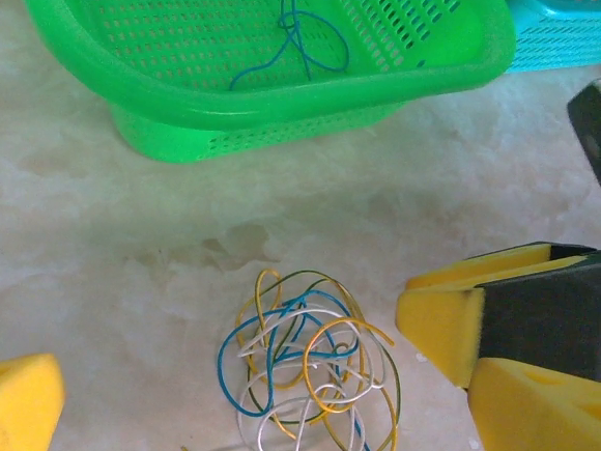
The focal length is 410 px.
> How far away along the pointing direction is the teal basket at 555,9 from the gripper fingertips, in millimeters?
216mm or so.
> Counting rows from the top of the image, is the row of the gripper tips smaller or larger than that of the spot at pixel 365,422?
The row number is smaller for the gripper tips.
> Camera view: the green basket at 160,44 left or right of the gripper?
For the green basket at 160,44, it's left.
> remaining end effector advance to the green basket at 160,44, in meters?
The green basket at 160,44 is 0.226m ahead.
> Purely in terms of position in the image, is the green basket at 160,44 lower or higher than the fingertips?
The green basket at 160,44 is higher in the image.
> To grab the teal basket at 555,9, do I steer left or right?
Right, no doubt.
